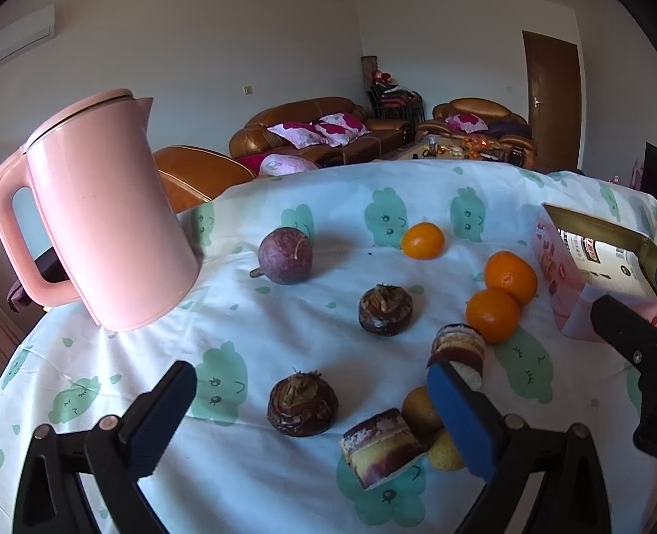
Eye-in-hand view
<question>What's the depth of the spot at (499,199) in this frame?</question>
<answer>Close to 26.7 cm.</answer>
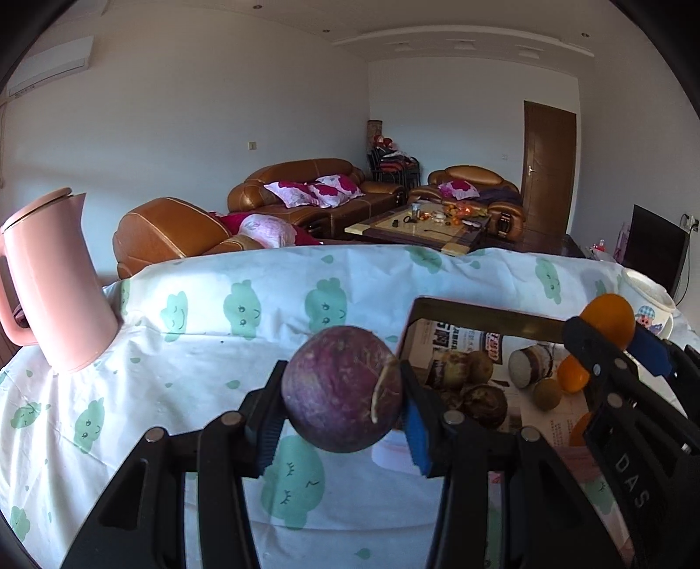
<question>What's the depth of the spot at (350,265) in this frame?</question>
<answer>Close to 28.8 cm.</answer>
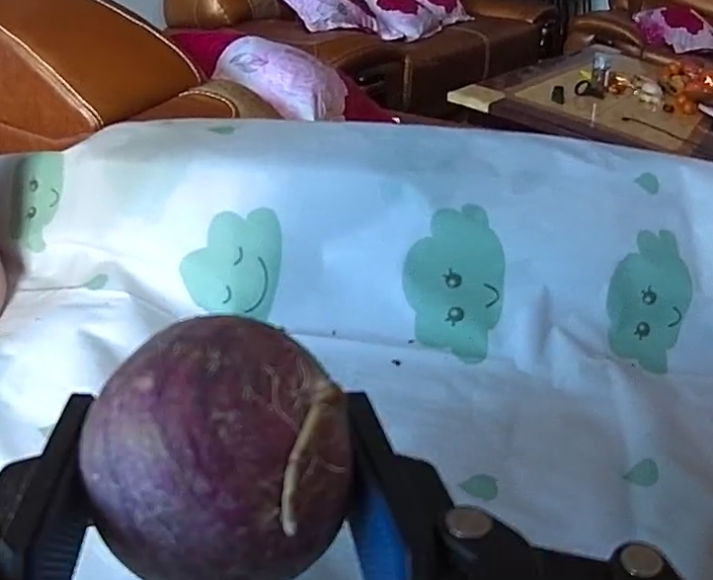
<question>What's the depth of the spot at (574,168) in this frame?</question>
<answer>Close to 26.6 cm.</answer>
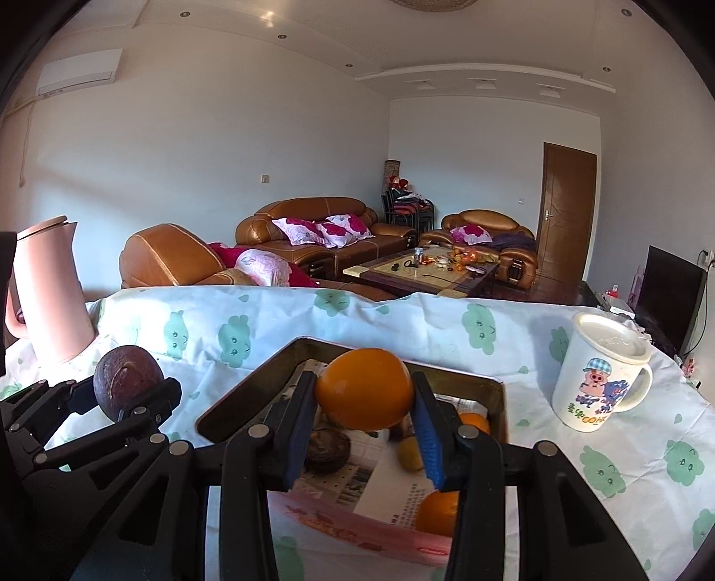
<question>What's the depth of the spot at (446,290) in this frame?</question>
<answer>Close to 148.3 cm.</answer>
